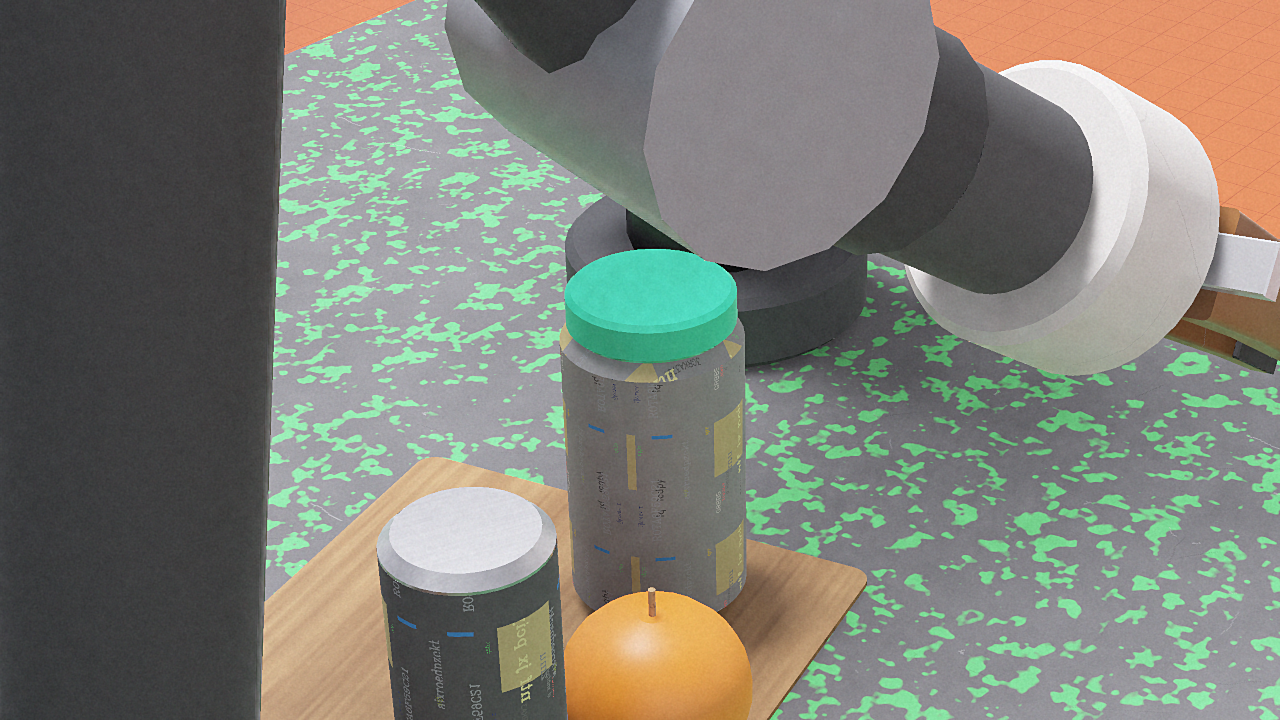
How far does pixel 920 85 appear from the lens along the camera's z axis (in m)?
0.467

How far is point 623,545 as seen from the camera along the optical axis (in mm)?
823

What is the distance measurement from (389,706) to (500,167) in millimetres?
452

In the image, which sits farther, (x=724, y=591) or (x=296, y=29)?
(x=296, y=29)

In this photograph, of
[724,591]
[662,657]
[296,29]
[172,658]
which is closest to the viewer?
[172,658]

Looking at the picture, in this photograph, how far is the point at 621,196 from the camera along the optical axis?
1.512ft

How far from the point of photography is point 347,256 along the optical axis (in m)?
1.120

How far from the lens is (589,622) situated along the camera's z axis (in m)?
0.761

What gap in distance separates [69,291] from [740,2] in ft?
0.445

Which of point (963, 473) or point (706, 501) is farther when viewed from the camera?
point (963, 473)

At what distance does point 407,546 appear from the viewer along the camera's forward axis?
663 mm

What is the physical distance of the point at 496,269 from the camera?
1103 millimetres

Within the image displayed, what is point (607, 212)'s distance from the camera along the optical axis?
1.075m

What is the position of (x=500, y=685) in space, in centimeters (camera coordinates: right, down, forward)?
(-4.1, 9.5, 66.7)

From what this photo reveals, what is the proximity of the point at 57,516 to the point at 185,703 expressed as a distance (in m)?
0.049

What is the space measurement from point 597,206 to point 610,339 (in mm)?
303

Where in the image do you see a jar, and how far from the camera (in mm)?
[655, 428], 796 mm

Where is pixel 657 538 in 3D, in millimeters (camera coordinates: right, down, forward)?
(6, 64, 819)
